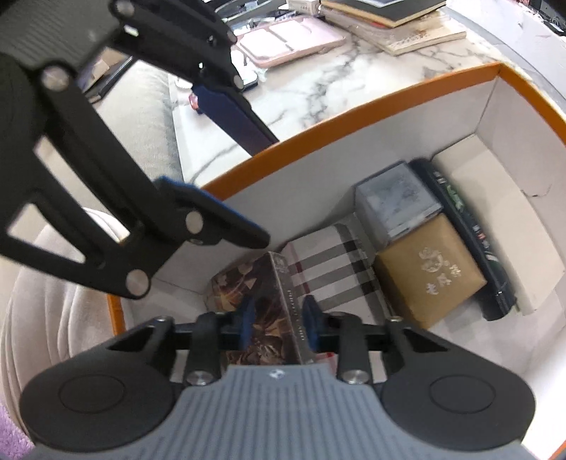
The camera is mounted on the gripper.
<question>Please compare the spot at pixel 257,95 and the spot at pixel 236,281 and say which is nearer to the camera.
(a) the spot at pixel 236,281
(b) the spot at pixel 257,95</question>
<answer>(a) the spot at pixel 236,281</answer>
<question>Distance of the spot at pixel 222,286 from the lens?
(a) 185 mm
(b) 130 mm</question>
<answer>(a) 185 mm</answer>
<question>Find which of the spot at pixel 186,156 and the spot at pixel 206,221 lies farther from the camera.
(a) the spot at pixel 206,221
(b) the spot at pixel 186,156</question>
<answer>(b) the spot at pixel 186,156</answer>
